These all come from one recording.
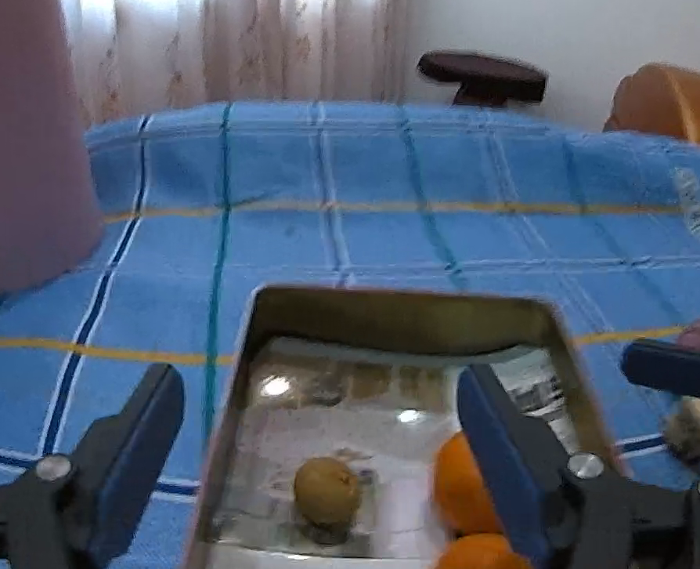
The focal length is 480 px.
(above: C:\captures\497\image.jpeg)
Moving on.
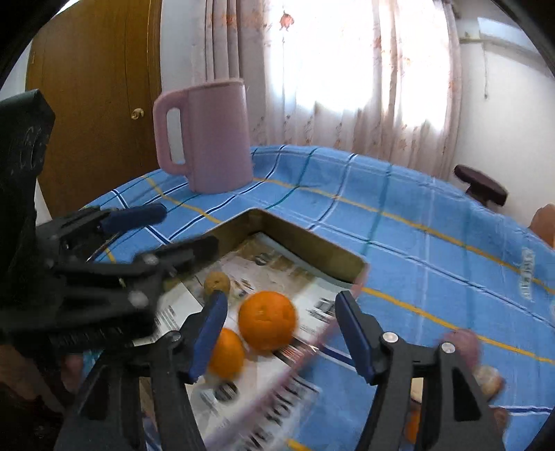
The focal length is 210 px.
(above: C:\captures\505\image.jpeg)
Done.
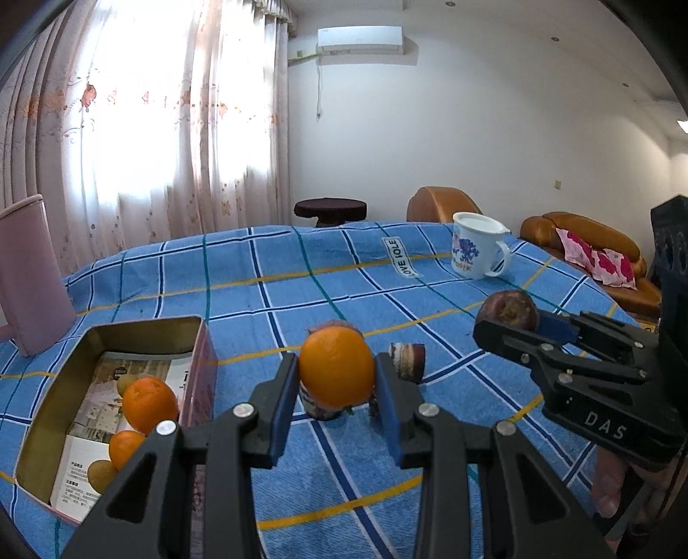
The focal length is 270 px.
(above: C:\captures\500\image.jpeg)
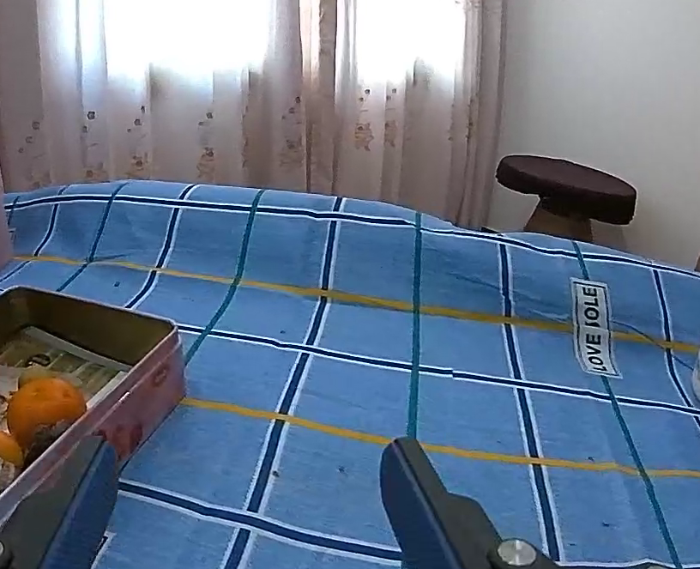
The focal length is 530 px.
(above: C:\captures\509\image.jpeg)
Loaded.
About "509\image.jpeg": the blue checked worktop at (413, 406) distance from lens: 0.322 m
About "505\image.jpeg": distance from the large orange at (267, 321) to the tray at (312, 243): 0.095 m
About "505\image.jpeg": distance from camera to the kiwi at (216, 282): 0.190 m
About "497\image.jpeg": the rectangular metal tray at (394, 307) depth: 0.230 m
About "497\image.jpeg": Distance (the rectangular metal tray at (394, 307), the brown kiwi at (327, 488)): 0.096 m
